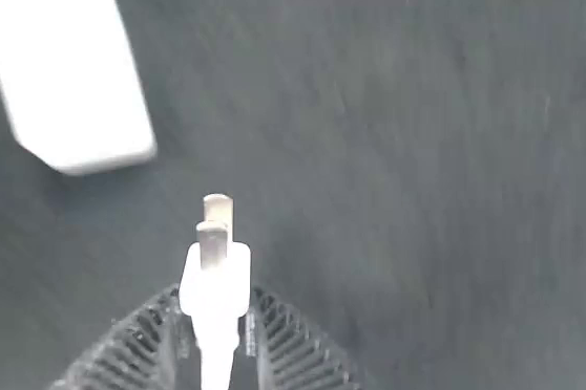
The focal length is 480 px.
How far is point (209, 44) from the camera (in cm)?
14.2
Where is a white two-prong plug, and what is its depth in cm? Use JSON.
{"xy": [215, 288], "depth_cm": 11.4}
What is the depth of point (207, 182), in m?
0.150
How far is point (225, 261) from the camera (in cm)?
11.0
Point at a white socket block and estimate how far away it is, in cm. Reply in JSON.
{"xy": [62, 74], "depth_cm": 13.8}
